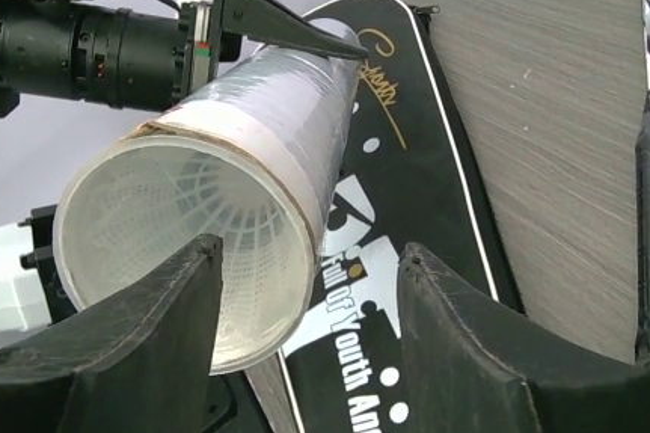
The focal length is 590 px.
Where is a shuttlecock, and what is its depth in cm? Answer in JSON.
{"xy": [210, 190], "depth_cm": 18.8}
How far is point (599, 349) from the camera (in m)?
0.33
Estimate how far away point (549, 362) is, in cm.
7.4
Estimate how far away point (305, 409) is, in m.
0.37
